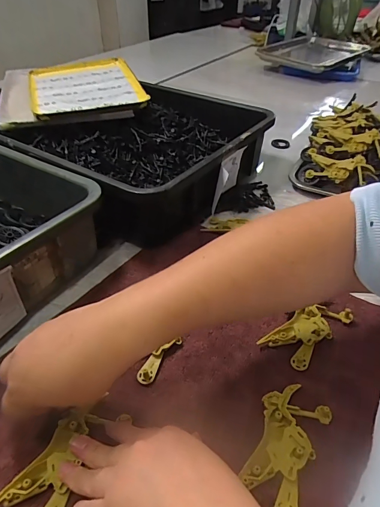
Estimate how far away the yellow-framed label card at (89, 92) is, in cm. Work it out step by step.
Endpoints: (30, 99), (140, 84)
Physical size ~ 21.9 cm
Apparent size = sqrt((140 - 30)**2 + (99 - 84)**2) = 111 px
Focal length ~ 350 px
Distance from the camera = focal length * physical size / apparent size = 350 * 21.9 / 111 = 69.1 cm
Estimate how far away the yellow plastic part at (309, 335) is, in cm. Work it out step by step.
Endpoints: (349, 308), (292, 367)
Physical size ~ 8.6 cm
Apparent size = sqrt((349 - 292)**2 + (367 - 308)**2) = 82 px
Distance from the camera = focal length * physical size / apparent size = 350 * 8.6 / 82 = 36.7 cm
